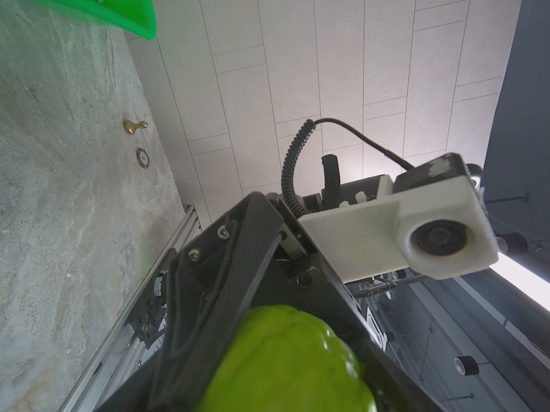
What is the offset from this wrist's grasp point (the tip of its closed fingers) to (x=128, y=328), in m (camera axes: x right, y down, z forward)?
(-0.227, 0.124, 0.253)

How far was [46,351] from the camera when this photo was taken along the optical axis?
0.23 m

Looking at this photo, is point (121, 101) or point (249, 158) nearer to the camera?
point (121, 101)

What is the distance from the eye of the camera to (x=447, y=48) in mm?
577

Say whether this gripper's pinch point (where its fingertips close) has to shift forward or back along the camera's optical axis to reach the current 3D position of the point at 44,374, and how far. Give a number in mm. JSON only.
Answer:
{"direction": "forward", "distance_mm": 131}

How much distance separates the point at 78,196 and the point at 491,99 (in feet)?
3.01

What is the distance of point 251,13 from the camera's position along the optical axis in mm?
544

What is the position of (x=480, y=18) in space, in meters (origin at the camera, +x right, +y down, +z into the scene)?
(0.467, -0.399, 0.554)

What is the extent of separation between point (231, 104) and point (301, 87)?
0.614ft

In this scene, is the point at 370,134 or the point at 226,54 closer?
the point at 226,54

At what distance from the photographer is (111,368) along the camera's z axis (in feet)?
1.00

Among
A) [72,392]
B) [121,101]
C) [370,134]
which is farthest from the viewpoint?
[370,134]

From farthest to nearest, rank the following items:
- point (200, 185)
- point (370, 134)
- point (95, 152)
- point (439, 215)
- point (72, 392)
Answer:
point (200, 185)
point (370, 134)
point (95, 152)
point (72, 392)
point (439, 215)

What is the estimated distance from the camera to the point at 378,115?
0.64 m

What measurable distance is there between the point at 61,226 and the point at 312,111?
570 mm

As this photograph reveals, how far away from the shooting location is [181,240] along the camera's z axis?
0.57 m

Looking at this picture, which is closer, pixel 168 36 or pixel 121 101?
pixel 121 101

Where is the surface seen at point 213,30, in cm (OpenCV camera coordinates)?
(-14.5, -38.3, 55.3)

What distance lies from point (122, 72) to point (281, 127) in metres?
0.37

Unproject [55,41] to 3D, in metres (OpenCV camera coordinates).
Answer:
(-0.297, -0.209, 0.314)

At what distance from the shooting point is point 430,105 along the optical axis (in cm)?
62.8

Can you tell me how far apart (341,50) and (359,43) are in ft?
0.14

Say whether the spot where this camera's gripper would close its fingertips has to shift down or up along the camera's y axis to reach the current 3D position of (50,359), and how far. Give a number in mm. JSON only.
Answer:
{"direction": "down", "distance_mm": 98}

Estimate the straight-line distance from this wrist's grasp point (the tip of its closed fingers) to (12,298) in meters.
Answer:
0.28

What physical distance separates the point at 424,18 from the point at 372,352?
2.367ft

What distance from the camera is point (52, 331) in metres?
0.24

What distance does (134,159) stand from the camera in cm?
44.8
